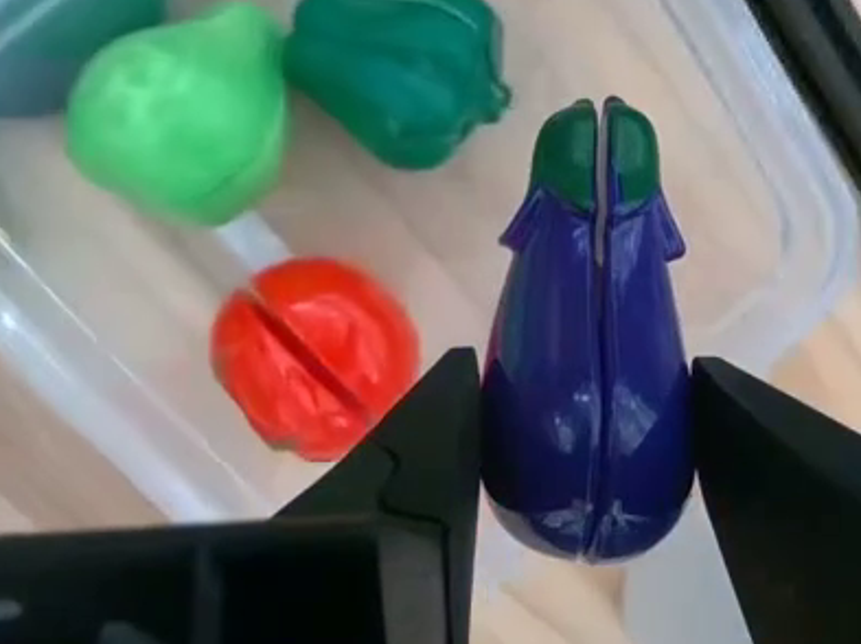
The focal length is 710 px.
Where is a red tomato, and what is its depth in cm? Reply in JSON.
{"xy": [316, 351], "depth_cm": 17.5}
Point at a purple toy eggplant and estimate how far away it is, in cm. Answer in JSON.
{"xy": [590, 461], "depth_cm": 9.5}
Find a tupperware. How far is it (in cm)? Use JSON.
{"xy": [88, 283], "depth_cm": 20.8}
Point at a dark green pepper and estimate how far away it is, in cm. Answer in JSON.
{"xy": [395, 42], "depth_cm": 17.3}
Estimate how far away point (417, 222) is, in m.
0.223
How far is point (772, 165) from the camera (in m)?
0.197
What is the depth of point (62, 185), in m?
0.200
